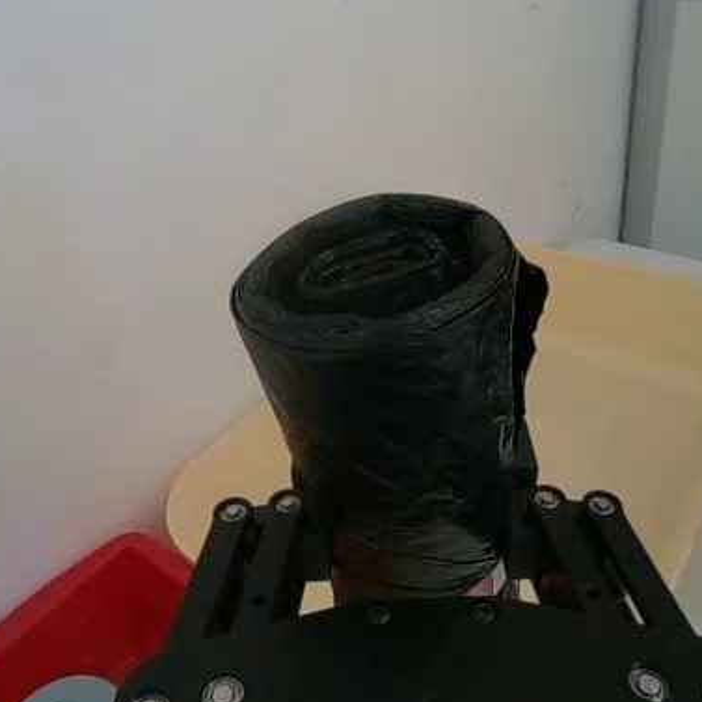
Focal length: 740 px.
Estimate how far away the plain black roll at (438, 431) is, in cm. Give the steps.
Actual size ≈ 8.3 cm
Endpoints: (354, 202), (490, 571)
Size in the image = √((490 - 354)² + (571 - 202)²) = 393 px
Distance from the camera = focal length × actual size / size in the image = 740 × 8.3 / 393 = 15.6 cm
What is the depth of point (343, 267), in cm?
14.4
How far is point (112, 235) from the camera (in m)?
0.341
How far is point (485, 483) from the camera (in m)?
0.148
